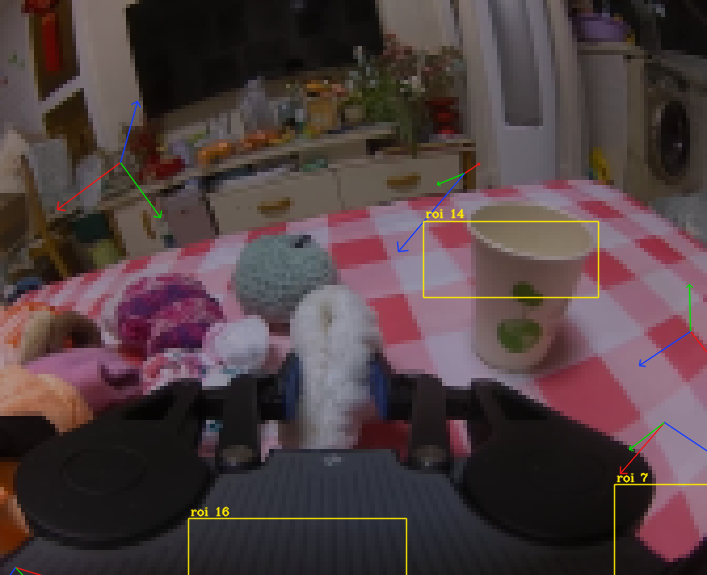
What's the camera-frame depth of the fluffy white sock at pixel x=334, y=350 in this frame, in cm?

11.7

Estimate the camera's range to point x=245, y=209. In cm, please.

124.4

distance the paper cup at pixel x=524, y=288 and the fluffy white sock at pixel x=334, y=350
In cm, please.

8.8

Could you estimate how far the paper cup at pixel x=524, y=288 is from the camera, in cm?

12.9

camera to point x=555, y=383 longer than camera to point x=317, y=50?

No.

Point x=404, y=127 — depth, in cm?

117.2

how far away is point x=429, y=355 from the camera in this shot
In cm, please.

18.8

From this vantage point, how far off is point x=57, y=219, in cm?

120.0

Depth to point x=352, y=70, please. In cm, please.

123.2

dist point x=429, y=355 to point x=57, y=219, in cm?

181.8

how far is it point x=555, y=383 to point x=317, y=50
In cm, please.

144.9

